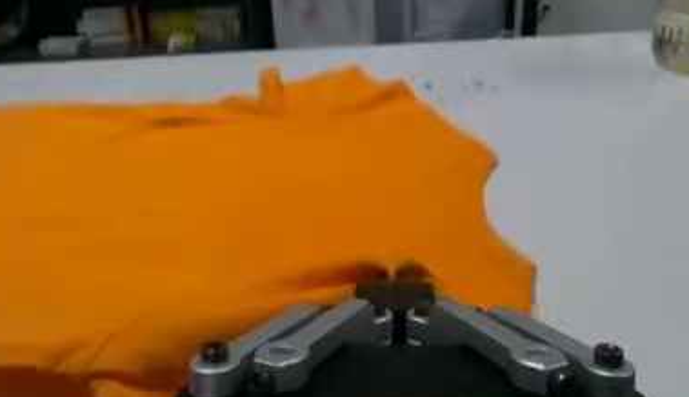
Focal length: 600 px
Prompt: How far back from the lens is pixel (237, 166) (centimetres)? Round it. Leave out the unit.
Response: 51

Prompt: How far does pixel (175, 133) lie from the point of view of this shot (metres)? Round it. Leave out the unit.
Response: 0.57

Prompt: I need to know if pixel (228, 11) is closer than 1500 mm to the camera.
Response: No

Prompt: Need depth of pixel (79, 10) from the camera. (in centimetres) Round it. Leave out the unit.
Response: 205

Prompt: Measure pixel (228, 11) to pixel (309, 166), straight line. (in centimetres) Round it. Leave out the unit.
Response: 161

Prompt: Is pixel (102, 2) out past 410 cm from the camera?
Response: No

